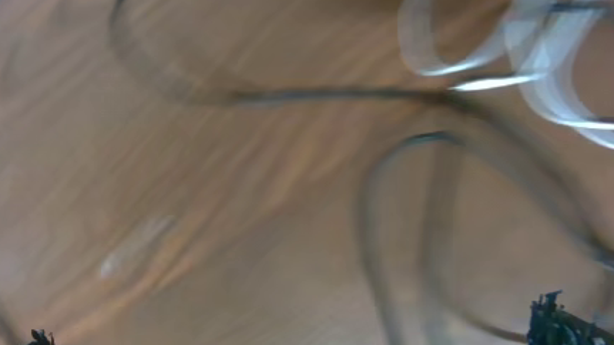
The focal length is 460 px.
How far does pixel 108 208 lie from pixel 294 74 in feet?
0.65

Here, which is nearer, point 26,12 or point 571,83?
point 571,83

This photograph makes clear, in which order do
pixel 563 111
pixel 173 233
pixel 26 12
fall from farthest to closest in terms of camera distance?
1. pixel 26 12
2. pixel 173 233
3. pixel 563 111

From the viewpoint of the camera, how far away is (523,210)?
0.30 m

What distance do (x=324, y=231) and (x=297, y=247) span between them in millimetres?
24

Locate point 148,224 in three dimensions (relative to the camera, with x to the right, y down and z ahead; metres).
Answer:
(-0.134, 0.044, 0.382)

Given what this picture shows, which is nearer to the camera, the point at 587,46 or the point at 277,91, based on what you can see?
the point at 587,46

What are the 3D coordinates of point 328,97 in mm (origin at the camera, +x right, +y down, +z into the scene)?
(15, -55, 348)

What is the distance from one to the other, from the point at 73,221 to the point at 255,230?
180mm

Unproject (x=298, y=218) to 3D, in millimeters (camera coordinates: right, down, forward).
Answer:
(-7, 35, 345)

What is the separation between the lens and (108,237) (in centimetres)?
39.3

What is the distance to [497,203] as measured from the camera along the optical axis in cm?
30.7

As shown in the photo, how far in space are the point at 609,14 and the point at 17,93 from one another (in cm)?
49.1

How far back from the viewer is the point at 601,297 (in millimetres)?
285

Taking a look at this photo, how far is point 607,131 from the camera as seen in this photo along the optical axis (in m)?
0.29

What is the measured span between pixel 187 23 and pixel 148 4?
45 mm

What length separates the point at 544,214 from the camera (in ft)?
0.98

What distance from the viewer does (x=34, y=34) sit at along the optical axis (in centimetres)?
43.9

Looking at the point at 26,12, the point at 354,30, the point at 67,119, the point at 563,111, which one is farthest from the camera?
the point at 26,12

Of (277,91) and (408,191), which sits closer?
(408,191)

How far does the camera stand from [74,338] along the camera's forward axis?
393 millimetres

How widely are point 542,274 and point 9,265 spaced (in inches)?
17.88

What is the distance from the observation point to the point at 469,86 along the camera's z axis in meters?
0.32
